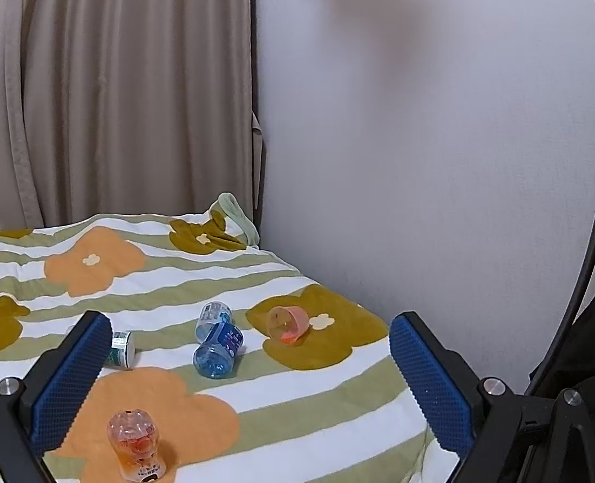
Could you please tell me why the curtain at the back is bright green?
It isn't green; it's greyish-brown.

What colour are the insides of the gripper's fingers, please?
The insides of the gripper's fingers are blue.

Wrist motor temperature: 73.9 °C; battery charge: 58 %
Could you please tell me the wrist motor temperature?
The wrist motor temperature is 73.9 °C.

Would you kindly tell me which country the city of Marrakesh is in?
Marrakesh is in Morocco.

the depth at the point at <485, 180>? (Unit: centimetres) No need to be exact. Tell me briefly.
About 62 cm.

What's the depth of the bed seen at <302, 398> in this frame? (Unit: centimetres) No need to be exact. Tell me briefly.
About 51 cm.

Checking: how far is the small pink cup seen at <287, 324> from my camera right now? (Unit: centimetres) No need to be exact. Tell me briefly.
Looks like 67 cm.

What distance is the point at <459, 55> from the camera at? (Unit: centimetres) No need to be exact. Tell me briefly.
58 cm.

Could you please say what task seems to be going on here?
The gripper seems to be about to pick up one of the small items lying on the patterned bedding.

